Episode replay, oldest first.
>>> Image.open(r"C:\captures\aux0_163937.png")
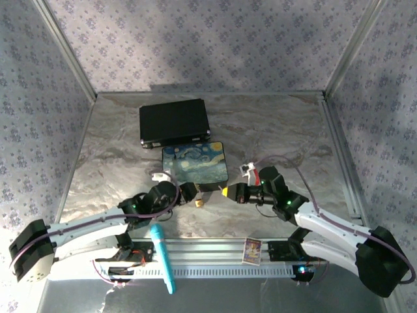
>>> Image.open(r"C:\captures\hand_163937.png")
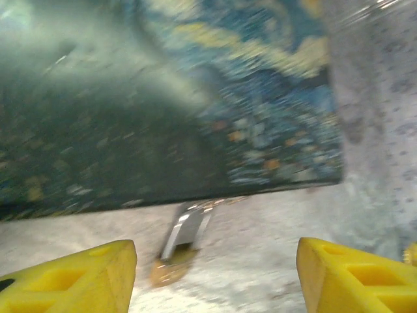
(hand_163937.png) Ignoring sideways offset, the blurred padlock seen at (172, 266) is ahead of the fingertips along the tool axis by 43 mm.
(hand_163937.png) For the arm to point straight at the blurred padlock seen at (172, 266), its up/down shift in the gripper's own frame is 56 mm down.
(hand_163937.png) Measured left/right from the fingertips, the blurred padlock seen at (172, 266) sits 26 mm left.
